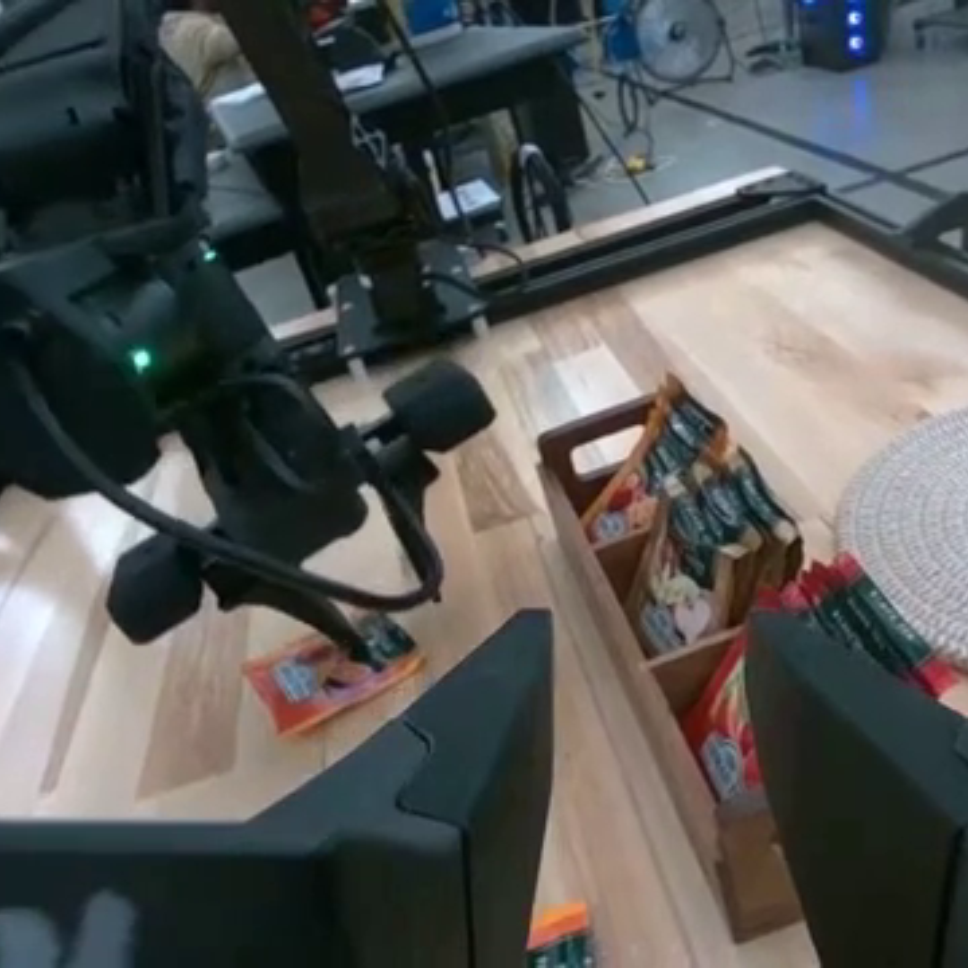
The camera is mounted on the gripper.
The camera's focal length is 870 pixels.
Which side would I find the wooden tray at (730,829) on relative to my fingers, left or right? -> Easy: right.
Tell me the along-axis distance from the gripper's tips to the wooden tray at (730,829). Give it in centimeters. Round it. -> 10 cm or so.
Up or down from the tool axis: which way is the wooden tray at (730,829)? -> Shift down.
